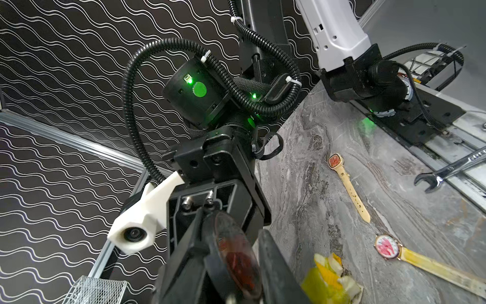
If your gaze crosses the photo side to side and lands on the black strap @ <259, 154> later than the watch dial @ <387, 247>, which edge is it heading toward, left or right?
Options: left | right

left

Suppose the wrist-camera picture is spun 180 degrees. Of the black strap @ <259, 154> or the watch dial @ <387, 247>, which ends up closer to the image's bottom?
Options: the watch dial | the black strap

the black strap

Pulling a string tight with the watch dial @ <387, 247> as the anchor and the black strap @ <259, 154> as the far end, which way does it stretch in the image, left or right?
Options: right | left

left

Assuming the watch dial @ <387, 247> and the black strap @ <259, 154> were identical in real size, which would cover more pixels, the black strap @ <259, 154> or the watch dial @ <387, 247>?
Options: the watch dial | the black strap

the black strap

